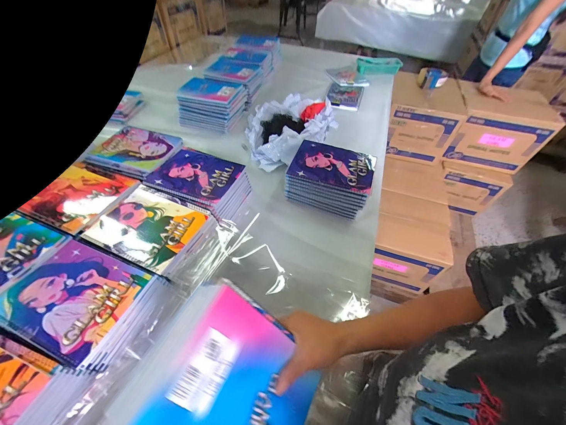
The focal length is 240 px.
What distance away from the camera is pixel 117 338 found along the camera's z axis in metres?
0.380

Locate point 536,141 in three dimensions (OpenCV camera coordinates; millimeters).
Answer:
(1168, -328, 1097)

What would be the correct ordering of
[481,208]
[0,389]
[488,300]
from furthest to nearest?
[481,208], [0,389], [488,300]

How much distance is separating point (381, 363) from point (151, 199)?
1.830 ft

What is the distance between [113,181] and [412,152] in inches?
52.06

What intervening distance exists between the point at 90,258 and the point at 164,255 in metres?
0.131

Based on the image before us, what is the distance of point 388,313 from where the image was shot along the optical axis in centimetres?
33.4

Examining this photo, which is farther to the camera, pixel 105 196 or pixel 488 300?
pixel 105 196

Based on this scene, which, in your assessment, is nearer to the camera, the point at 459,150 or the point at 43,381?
the point at 43,381

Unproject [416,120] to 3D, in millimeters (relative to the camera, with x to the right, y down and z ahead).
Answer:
(632, -437, 1129)

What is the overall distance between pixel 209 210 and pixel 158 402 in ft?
1.210

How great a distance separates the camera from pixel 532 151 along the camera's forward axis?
1.137 meters

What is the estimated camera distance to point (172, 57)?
1.401 meters

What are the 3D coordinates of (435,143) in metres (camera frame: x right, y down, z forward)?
(0.769, -0.345, 1.199)

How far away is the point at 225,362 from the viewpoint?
0.242 metres

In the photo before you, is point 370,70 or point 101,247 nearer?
point 101,247

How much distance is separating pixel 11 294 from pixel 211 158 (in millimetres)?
441

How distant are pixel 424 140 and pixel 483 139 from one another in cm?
27.0

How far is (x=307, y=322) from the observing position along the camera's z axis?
342mm

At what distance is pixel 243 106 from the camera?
93.2cm

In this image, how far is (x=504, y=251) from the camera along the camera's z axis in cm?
25.9

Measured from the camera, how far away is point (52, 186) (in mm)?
545

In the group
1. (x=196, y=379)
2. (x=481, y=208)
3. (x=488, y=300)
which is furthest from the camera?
(x=481, y=208)
